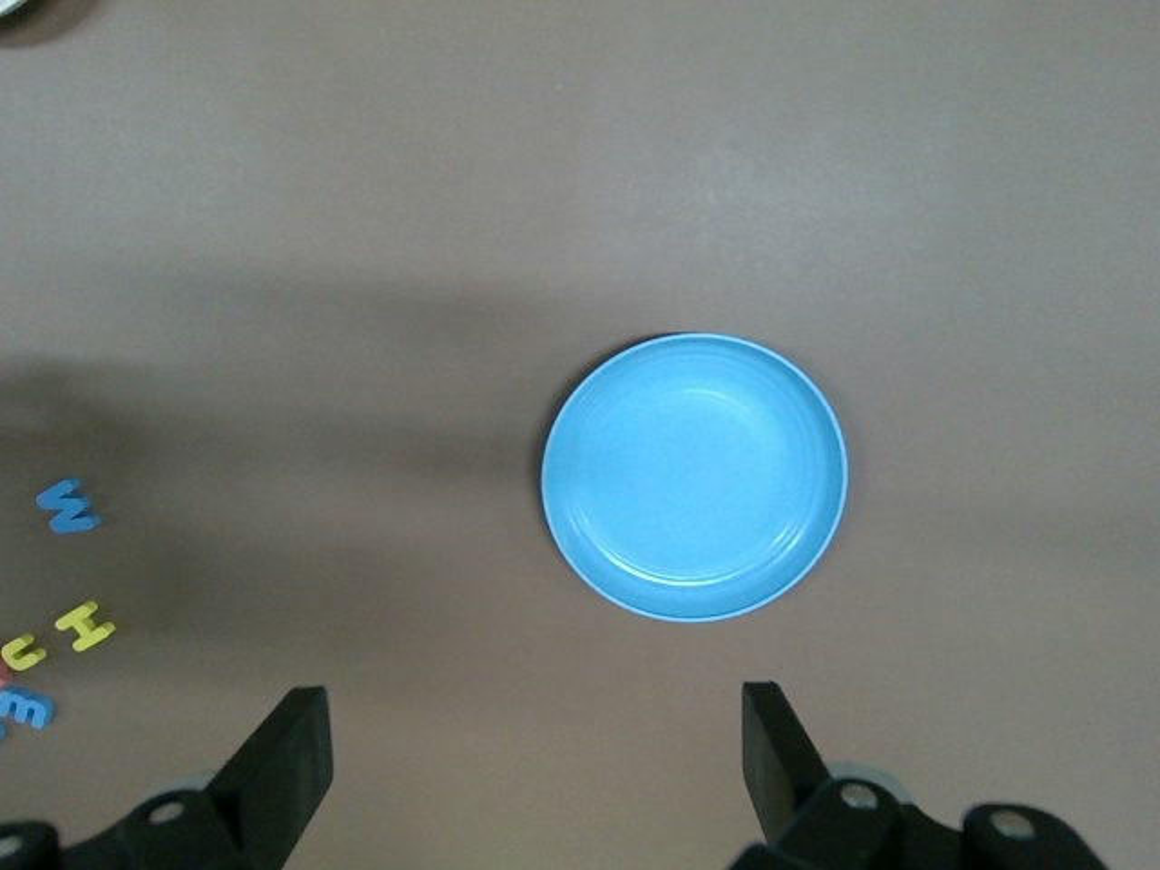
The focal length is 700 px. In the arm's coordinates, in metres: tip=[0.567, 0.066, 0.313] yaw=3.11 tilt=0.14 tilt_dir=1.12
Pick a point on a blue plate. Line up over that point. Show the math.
Blue plate: pixel (695, 477)
Spot straight below the gripper: (589, 415)
Offset right in the picture ≈ 0.070 m
Offset up in the picture ≈ -0.044 m
Picture right, in the arm's axes = (cos(yaw), sin(yaw)) = (cos(3.11), sin(3.11)) = (-1.000, 0.032)
Picture up, in the arm's axes = (-sin(yaw), cos(yaw)) = (-0.032, -1.000)
Move = offset right × picture right + offset up × picture up = 0.070 × (-1.000, 0.032) + (-0.044) × (-0.032, -1.000) = (-0.069, 0.046) m
Goal = tip + move = (0.567, 0.066) + (-0.069, 0.046) = (0.498, 0.112) m
Distance to move = √((-0.069)² + 0.046²) = 0.083 m
Already lined up (within 0.02 m)? 0.083 ≥ 0.02, so no
